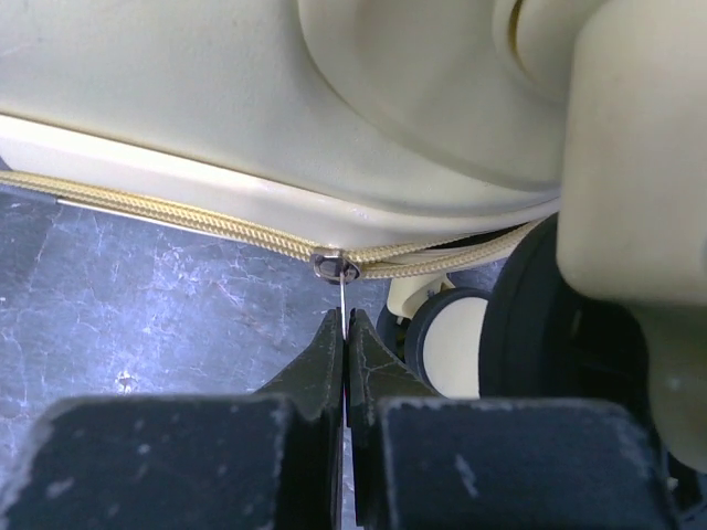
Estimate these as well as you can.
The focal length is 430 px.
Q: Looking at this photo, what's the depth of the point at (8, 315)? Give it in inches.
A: 9.0
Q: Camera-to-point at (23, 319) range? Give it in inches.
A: 9.0
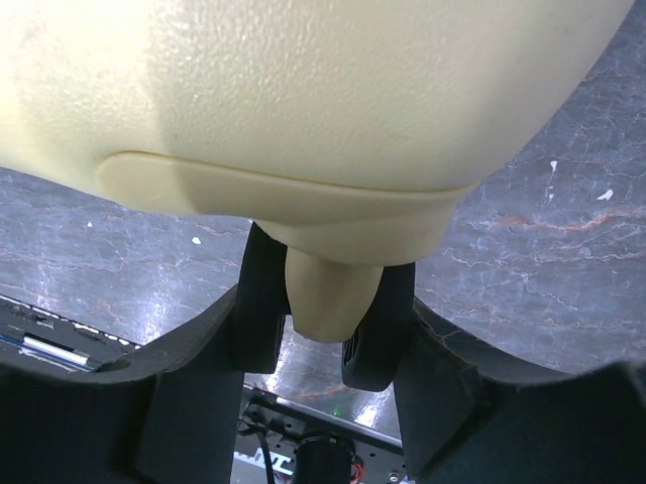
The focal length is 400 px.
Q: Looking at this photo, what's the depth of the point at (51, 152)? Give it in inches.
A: 2.6
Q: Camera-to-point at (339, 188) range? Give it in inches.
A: 2.7
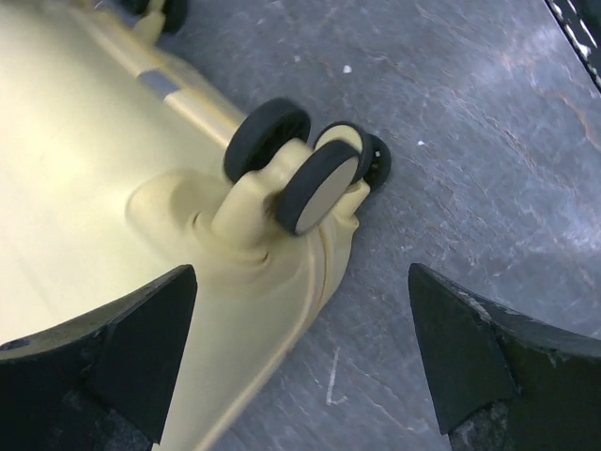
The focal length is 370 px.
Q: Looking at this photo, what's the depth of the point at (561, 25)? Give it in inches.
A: 10.5
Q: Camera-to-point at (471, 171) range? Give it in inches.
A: 12.0
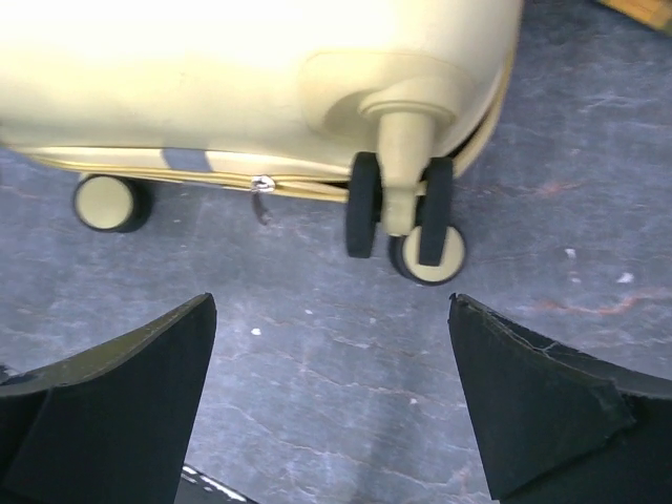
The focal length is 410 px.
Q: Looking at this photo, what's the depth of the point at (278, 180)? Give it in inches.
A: 10.5
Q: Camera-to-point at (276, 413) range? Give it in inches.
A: 15.2
